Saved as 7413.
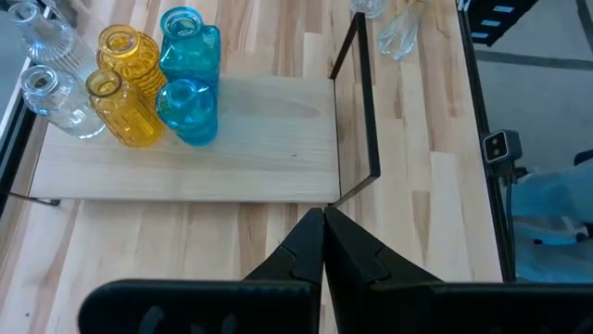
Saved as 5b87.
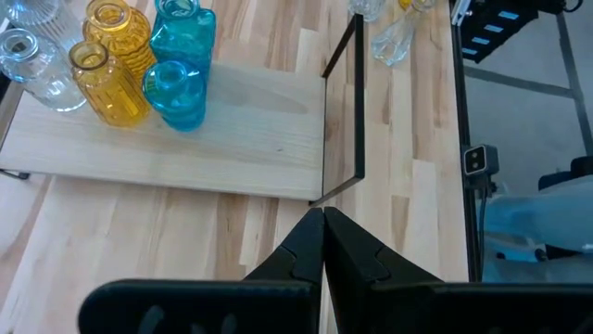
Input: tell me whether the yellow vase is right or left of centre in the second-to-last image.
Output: Left
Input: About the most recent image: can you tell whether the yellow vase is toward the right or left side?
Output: Left
